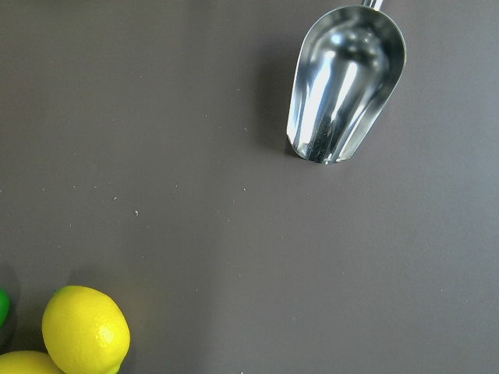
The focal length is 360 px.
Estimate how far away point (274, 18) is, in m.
0.385
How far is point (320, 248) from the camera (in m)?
0.362
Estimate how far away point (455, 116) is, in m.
0.369
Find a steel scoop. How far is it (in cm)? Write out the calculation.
Position in the image: (347, 85)
Opposite edges: (296, 68), (392, 92)
Apparent span = sqrt((392 - 296)^2 + (92 - 68)^2) = 99 px
Real span ≈ 9.4 cm
Depth = focal length * real span / apparent span = 360 * 9.4 / 99 = 34.2 cm
